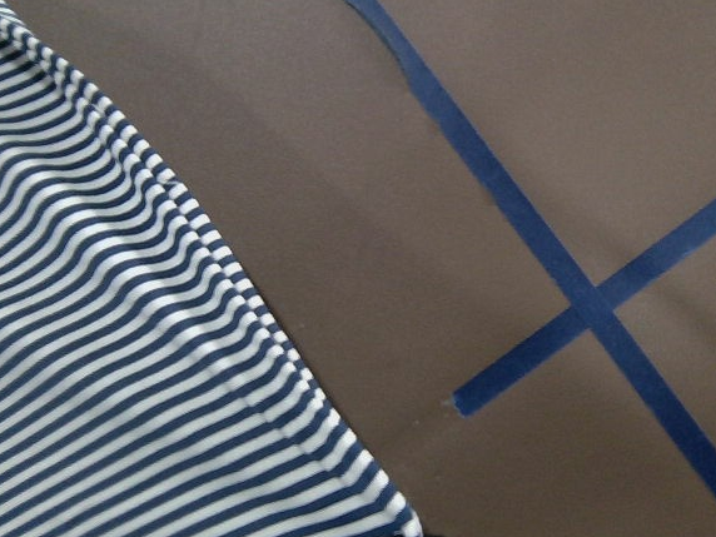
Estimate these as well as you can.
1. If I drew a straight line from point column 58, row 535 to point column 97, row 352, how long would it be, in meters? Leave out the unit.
0.056
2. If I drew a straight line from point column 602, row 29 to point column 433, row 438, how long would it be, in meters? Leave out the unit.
0.159
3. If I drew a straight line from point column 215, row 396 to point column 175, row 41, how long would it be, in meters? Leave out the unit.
0.132
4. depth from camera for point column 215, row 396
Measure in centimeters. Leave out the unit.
18.0
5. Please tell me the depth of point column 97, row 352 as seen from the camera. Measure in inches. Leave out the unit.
7.4
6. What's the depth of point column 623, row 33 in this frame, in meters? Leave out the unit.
0.204
